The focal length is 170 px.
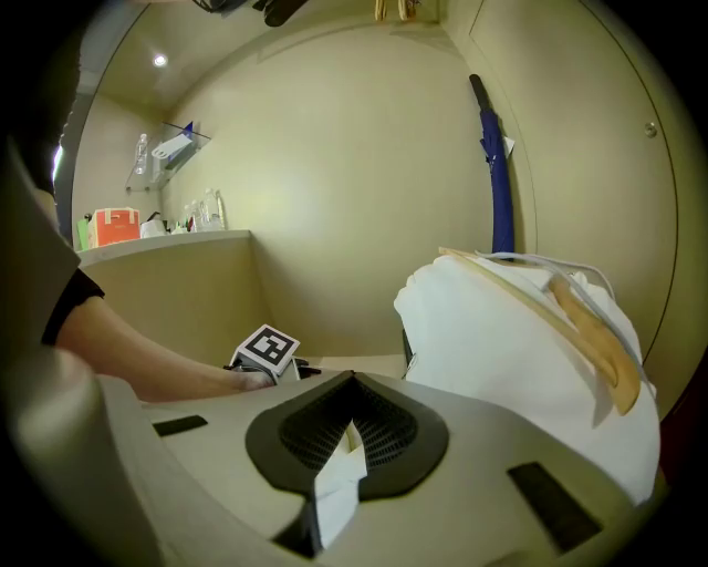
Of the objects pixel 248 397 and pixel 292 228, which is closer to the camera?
pixel 248 397

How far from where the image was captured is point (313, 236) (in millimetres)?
529

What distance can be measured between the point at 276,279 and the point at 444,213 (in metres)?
0.61

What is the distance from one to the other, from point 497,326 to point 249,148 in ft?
2.81

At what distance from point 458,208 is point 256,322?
0.79m

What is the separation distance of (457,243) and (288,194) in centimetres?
56.5

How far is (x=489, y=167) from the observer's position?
1.188ft

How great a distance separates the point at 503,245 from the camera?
36.2 cm

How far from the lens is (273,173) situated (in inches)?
19.08

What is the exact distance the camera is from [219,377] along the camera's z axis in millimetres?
153

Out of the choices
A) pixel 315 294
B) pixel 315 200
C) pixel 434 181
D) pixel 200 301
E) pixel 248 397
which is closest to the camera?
pixel 248 397

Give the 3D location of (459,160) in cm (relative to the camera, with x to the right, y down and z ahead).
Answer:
(31.2, -38.0, 38.2)

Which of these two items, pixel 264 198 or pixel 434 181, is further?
pixel 264 198

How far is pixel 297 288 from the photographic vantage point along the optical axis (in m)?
0.59

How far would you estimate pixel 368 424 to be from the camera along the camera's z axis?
0.08 meters

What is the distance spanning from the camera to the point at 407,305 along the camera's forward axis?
336mm

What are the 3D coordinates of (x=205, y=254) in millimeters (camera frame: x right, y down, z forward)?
(-430, -95, 384)
